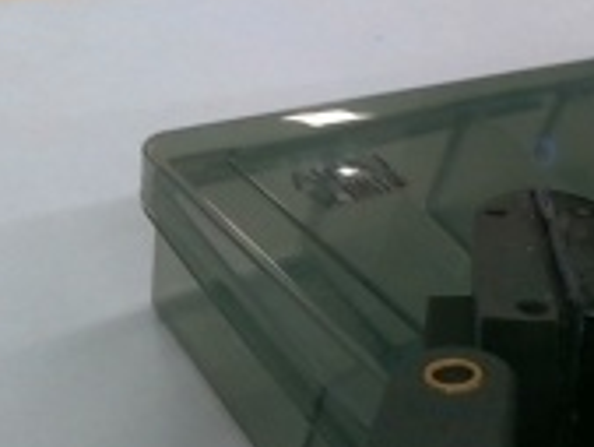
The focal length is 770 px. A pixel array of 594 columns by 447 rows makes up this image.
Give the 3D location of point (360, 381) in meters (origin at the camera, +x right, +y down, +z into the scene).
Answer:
(0.011, 0.028, 0.134)

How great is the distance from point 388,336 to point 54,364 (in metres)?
0.08

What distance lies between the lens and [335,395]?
131 millimetres

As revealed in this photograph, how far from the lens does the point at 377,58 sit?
32.3cm

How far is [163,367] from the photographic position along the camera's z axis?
0.18m

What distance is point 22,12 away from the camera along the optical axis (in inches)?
11.48

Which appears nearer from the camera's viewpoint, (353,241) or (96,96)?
(353,241)

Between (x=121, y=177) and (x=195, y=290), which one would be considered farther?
(x=121, y=177)

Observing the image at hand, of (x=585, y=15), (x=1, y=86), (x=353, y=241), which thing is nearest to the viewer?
(x=353, y=241)

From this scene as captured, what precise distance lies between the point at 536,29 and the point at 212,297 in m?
0.29

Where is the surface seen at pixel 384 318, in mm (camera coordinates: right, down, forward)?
(17, 18, 148)

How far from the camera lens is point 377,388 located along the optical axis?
13.3cm

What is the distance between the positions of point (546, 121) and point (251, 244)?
11.9 centimetres

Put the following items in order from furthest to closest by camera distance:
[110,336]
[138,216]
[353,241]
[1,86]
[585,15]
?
[585,15], [1,86], [138,216], [110,336], [353,241]

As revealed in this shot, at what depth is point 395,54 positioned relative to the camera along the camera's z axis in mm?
329

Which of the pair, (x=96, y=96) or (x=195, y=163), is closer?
(x=195, y=163)

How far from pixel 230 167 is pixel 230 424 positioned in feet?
0.19

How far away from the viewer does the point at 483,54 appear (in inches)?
13.70

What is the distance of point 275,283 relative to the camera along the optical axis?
14.8 cm

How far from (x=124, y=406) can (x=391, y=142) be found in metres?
0.09

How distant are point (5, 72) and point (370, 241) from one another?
0.491ft

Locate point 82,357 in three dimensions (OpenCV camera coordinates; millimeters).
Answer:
(-46, 30, 183)

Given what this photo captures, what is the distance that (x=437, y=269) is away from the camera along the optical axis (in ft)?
0.55
